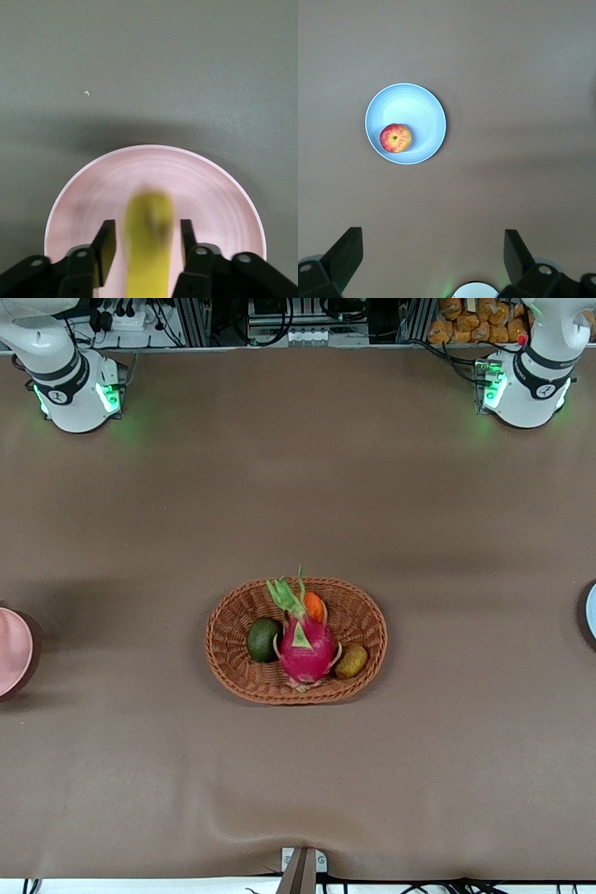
The camera sees the banana at column 148, row 245 at a depth of 0.205 m.
The camera sees point column 116, row 24 at a depth of 0.226 m.
The camera sees point column 27, row 22 at a depth of 0.236 m.
